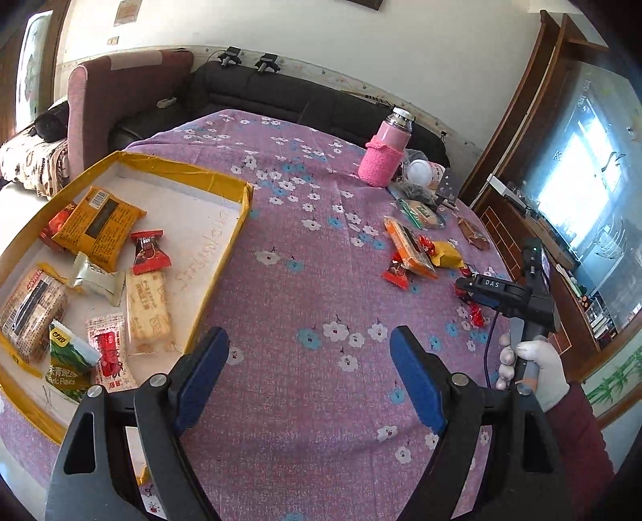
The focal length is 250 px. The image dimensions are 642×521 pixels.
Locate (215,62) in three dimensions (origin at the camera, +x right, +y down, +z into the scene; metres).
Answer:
(-0.618, -1.329, 1.151)

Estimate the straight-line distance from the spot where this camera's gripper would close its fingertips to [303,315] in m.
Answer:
0.11

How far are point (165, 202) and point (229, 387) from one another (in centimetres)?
23.5

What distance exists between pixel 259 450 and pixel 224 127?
626 mm

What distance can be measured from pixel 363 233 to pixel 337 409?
0.867ft

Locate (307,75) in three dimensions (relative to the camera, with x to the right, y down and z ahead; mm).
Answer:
(-9, -1280, 1332)

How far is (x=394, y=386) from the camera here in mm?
209

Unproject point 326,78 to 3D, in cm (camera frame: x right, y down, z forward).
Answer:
(11.6, -125.3, 134.1)

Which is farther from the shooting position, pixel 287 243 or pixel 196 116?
pixel 196 116

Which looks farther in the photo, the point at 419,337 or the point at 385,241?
the point at 385,241

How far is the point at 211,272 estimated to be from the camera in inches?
9.06

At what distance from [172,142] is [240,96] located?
1192 mm

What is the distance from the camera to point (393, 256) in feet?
1.17

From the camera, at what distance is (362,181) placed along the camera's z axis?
50.6 cm

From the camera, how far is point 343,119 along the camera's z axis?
1327 mm

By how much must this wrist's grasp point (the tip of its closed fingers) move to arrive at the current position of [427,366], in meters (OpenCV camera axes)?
(0.042, 0.002, -0.055)

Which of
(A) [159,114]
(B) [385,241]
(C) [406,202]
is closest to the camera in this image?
(B) [385,241]

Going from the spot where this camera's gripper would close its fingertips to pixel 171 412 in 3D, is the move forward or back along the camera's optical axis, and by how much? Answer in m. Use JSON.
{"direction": "back", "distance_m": 0.074}

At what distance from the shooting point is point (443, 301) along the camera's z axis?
326mm

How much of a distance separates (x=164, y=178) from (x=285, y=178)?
19.9cm

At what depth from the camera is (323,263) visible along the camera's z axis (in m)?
0.30

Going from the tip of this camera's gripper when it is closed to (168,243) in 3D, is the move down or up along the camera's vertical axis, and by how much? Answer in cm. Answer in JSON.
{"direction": "up", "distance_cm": 5.5}

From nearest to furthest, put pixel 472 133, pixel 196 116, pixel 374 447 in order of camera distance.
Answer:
pixel 374 447 → pixel 196 116 → pixel 472 133

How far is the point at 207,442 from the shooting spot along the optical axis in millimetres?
128

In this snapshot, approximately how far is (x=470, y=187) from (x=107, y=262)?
6.370ft

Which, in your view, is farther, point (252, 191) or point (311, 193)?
point (311, 193)

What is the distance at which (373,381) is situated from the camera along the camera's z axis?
207 mm
